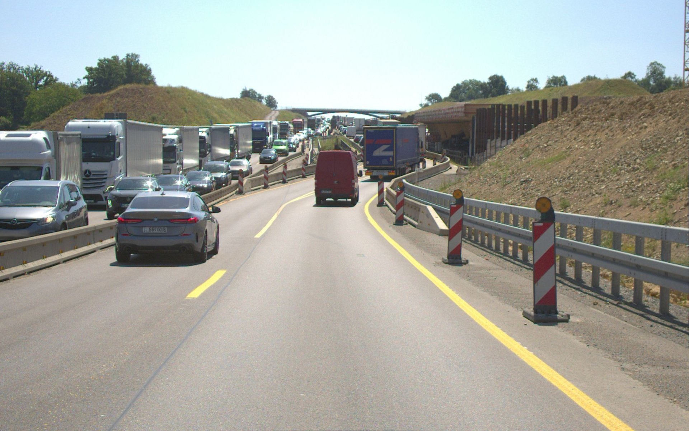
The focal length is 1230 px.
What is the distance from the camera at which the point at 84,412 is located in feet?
28.1

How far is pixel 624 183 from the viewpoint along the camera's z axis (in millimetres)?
41518

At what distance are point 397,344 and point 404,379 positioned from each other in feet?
7.36

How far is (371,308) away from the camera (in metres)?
16.4

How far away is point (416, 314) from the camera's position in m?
15.7

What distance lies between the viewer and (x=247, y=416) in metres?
8.48

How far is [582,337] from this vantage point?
13505 mm

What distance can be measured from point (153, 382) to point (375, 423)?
246 centimetres

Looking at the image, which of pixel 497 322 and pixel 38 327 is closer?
pixel 38 327

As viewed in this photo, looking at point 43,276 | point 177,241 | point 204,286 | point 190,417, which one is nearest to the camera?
point 190,417

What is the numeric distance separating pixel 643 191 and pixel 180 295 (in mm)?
23703

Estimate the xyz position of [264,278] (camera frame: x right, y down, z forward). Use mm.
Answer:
(-1310, 1132, 20747)

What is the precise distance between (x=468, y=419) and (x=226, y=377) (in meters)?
2.56

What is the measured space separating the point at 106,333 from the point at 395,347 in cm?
326

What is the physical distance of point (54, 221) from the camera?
2768cm

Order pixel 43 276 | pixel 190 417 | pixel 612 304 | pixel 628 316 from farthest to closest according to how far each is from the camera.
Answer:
pixel 43 276 > pixel 612 304 > pixel 628 316 > pixel 190 417

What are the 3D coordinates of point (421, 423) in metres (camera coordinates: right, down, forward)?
(0.53, 1.42, 8.31)

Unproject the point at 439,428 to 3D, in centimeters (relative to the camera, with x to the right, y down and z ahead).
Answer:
(65, 144, 822)

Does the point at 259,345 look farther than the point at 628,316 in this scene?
No

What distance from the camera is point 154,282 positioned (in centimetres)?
1983

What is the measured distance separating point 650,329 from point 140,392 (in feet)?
24.3

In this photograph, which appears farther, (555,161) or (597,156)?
(555,161)

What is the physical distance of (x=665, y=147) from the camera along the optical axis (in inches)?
1716
